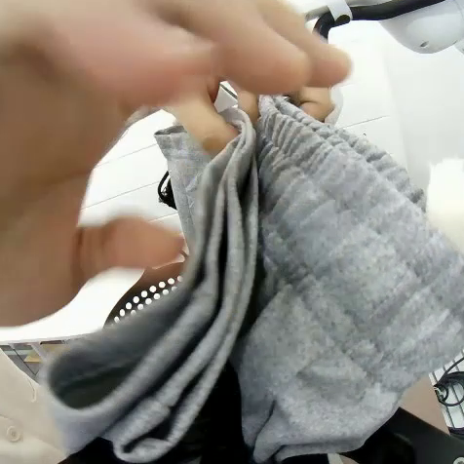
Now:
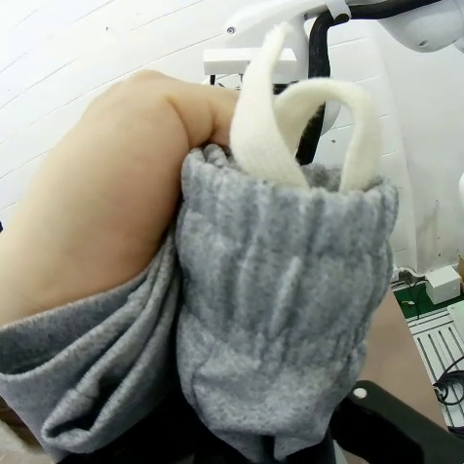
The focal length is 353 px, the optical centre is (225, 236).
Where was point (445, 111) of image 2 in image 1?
[446, 113]
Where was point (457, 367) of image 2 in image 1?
[458, 367]
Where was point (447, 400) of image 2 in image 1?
[448, 401]
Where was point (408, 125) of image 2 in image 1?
[409, 126]
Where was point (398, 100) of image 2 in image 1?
[399, 102]
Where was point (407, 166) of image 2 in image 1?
[408, 167]
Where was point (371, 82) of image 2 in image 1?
[372, 83]
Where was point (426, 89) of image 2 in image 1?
[427, 90]
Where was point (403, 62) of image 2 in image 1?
[404, 64]
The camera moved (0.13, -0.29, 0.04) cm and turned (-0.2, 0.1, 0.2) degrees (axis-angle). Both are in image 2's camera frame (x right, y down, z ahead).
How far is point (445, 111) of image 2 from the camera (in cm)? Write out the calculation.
Match in image 1: (446, 113)
Lens distortion: too large to triangulate
Depth by eye: about 143.5 cm
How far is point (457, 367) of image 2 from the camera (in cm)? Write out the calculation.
Match in image 1: (458, 367)
Lens distortion: too large to triangulate
Depth by eye: about 64.6 cm
